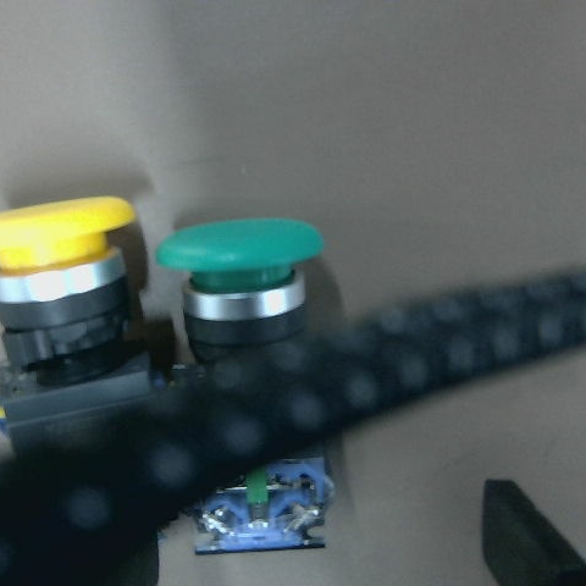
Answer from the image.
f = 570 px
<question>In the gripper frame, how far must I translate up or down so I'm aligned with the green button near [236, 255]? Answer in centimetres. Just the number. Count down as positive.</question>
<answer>-7.0</answer>
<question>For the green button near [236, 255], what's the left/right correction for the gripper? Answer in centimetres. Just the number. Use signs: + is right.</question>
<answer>-1.9</answer>
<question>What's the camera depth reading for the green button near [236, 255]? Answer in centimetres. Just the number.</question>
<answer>12.5</answer>
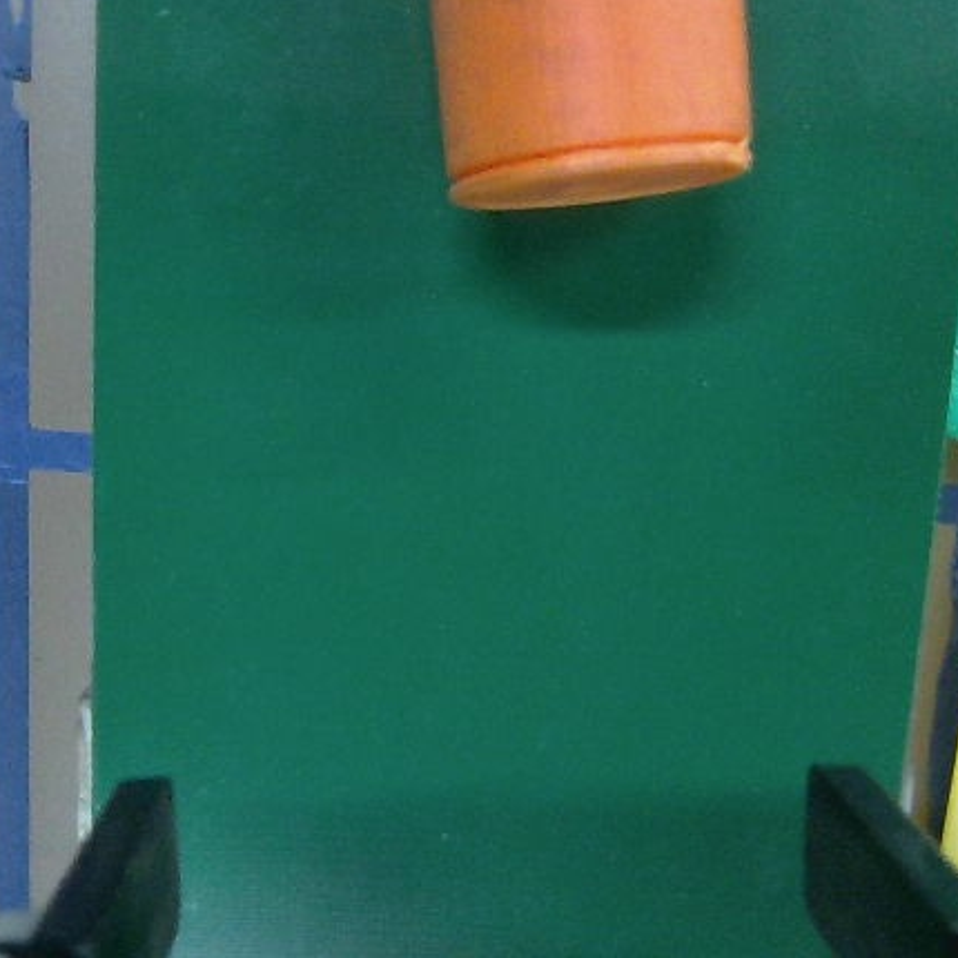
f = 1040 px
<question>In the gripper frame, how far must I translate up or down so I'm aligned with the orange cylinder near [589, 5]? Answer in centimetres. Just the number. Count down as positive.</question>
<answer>-11.5</answer>
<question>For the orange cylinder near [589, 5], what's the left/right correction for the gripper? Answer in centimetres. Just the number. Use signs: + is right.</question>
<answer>1.2</answer>
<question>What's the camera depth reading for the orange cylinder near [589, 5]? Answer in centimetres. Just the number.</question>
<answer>13.7</answer>
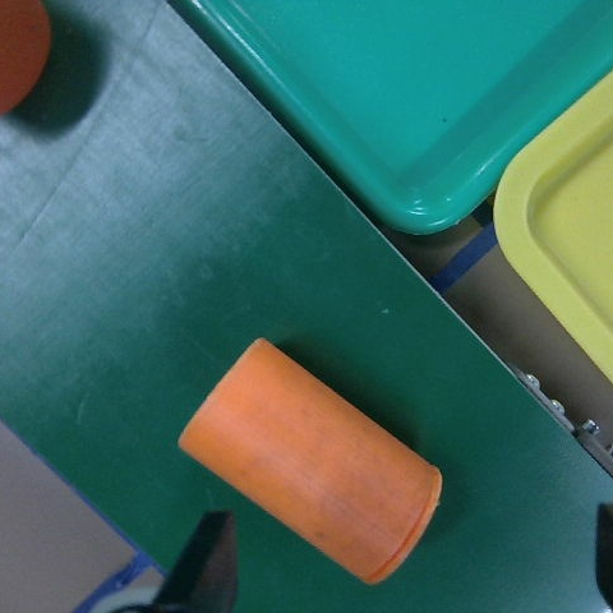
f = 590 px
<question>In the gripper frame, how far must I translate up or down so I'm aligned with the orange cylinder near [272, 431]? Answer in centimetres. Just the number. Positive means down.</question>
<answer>-1.5</answer>
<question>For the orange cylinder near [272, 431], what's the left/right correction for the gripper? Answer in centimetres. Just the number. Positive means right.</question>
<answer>-4.2</answer>
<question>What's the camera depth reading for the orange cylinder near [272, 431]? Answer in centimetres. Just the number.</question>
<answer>18.7</answer>
